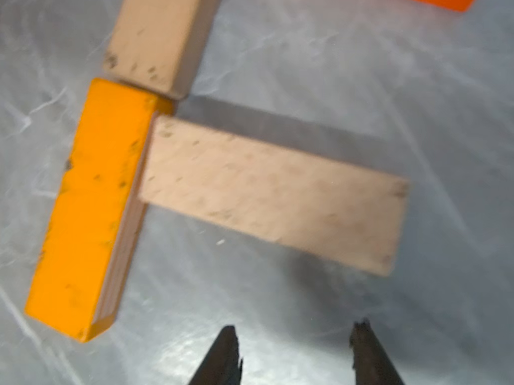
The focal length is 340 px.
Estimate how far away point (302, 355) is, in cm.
12.0
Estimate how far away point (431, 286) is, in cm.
11.5
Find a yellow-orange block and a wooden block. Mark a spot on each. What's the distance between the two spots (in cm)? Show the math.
Yellow-orange block: at (99, 209), depth ≈ 12.1 cm
Wooden block: at (325, 207), depth ≈ 10.7 cm
Offset in the image plane ≈ 8.0 cm
Depth offset = 12.1 - 10.7 = 1.4 cm
Straight-line distance = √(offset in the image plane² + depth offset²) = √(8.0² + 1.4²) = 8.1 cm
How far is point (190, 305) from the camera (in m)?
0.128
